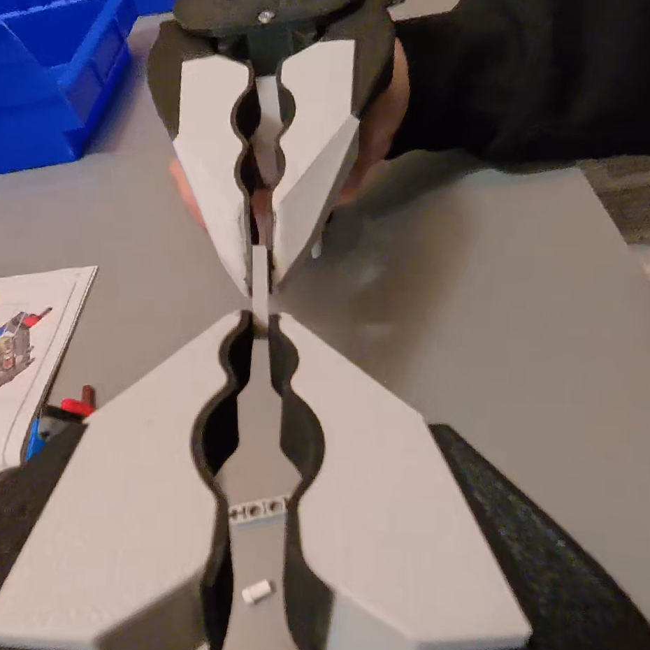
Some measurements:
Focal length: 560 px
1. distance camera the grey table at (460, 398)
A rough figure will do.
Depth: 23cm.
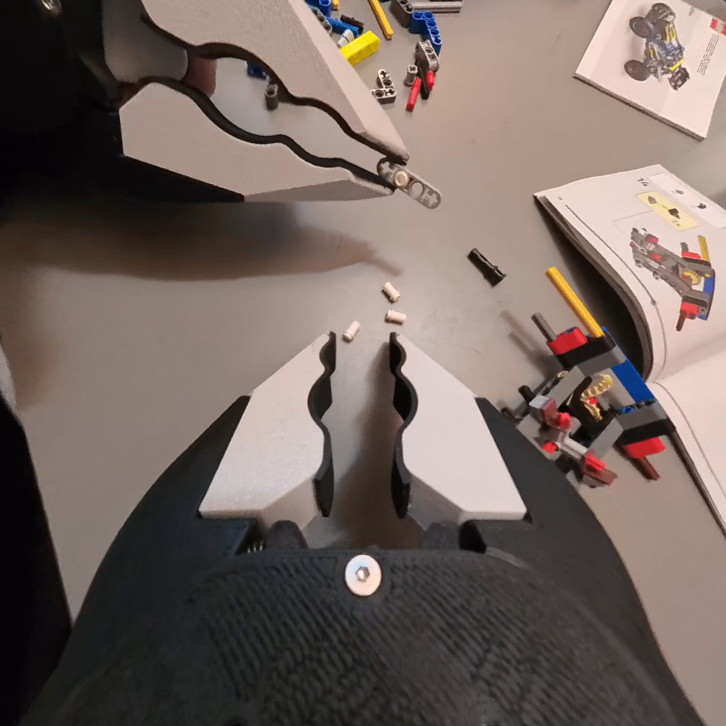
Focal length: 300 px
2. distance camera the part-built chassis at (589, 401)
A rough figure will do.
Depth: 15cm.
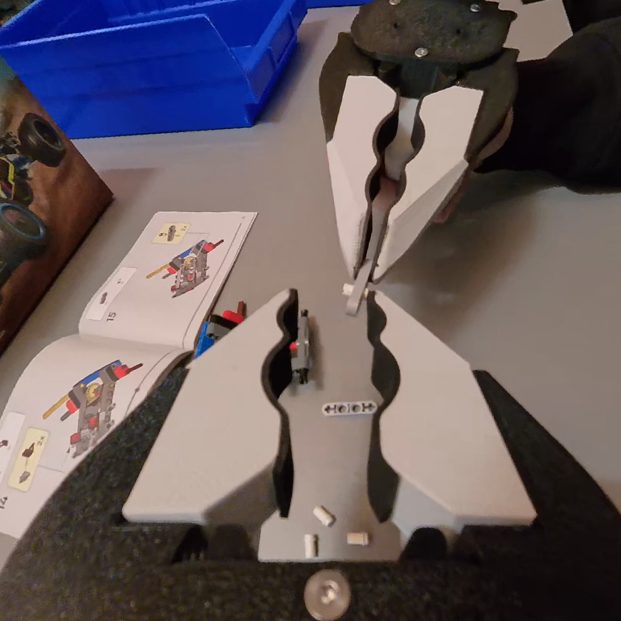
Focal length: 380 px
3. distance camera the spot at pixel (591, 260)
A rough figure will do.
Depth: 23cm.
